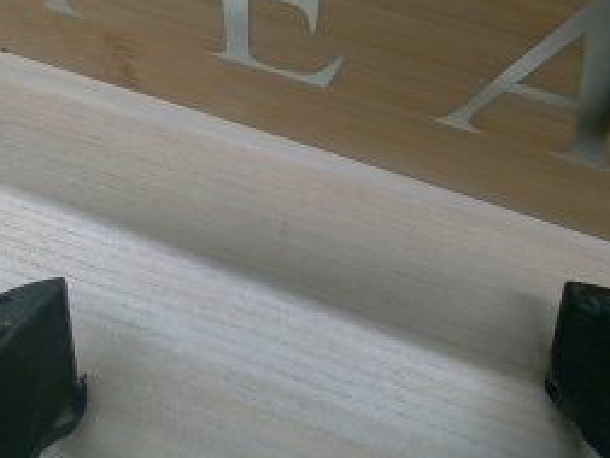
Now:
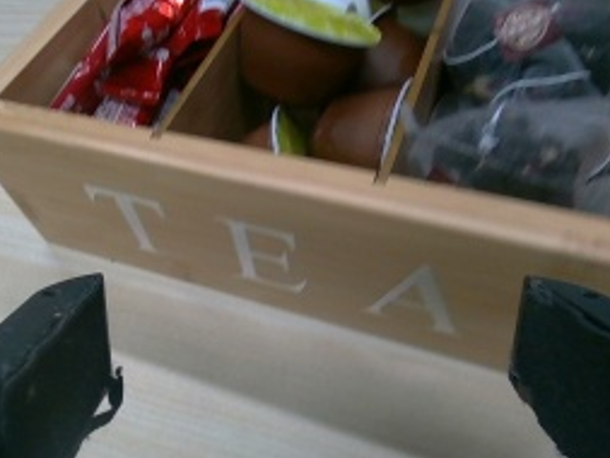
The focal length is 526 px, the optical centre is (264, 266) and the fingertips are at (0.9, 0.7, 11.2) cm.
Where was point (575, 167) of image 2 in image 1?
out of view
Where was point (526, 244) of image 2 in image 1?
out of view
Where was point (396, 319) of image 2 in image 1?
[498, 138]
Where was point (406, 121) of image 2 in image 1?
out of view
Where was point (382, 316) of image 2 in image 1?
[471, 134]
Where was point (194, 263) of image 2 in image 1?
[139, 36]
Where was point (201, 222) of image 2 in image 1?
out of view
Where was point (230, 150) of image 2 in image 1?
out of view
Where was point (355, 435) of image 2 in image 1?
[403, 336]
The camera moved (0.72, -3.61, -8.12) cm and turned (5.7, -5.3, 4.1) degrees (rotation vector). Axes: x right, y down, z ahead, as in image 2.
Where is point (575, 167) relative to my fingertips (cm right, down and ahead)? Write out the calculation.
In image 1: out of view, so can't triangulate
Depth ≈ 14.9 cm
Right of the camera = (x - centre x) · depth / focal length = (575 - 264) · 14.9 / 526 = 8.8 cm
Down from the camera = (y - centre y) · depth / focal length = (167 - 266) · 14.9 / 526 = -2.8 cm
Offset = (right, down, depth) - fingertips = (8.8, -2.8, 14.9) - (0.9, 0.7, 11.2) = (7.9, -3.5, 3.7) cm
If I closed now, would that point be between the fingertips? no
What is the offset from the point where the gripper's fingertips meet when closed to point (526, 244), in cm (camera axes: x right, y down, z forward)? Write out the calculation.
In image 1: out of view, so can't triangulate
Depth ≈ 12.7 cm
Right of the camera = (x - centre x) · depth / focal length = (526 - 264) · 12.7 / 526 = 6.3 cm
Down from the camera = (y - centre y) · depth / focal length = (244 - 266) · 12.7 / 526 = -0.5 cm
Offset = (right, down, depth) - fingertips = (6.3, -0.5, 12.7) - (0.9, 0.7, 11.2) = (5.4, -1.2, 1.5) cm
If I closed now, would that point be between the fingertips? no
